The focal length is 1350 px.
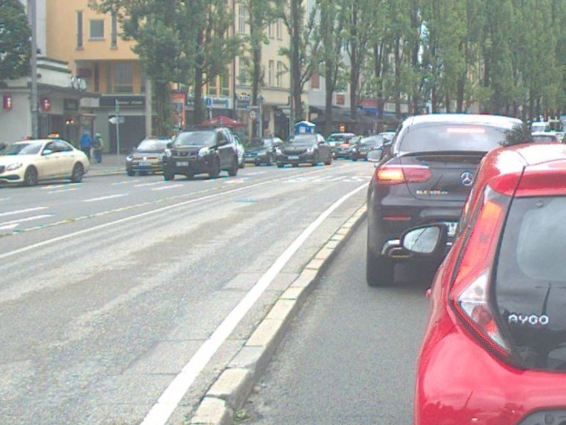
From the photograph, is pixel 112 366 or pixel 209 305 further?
pixel 209 305

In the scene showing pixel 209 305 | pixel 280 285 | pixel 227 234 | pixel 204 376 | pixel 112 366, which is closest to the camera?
pixel 204 376

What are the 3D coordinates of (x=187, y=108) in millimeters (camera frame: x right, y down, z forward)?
(-5484, -5795, 79850)

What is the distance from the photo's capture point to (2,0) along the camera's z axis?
73.2 meters

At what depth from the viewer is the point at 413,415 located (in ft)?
24.0

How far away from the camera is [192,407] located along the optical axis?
7.22 meters

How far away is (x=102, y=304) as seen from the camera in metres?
11.3

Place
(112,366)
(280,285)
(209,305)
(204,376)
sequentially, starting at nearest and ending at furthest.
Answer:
(204,376), (112,366), (209,305), (280,285)

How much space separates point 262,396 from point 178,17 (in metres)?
69.7

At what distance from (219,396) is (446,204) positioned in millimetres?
5144

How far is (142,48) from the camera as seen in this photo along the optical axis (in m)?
77.2

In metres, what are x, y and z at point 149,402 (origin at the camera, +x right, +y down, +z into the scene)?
(-0.68, 0.94, 7.32)

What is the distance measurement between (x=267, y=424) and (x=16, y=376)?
175 centimetres

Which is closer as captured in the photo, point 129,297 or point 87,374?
point 87,374

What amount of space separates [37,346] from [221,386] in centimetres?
190

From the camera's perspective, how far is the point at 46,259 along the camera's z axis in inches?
610

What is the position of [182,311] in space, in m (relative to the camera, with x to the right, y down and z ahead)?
(-0.77, 0.72, 10.75)

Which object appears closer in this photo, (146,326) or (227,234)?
(146,326)

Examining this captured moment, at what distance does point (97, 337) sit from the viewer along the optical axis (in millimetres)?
9636

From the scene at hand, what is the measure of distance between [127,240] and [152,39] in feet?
193

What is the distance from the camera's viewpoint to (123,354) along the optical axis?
8.98 metres

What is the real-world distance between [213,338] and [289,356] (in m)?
0.52

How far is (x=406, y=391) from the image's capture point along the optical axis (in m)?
7.97
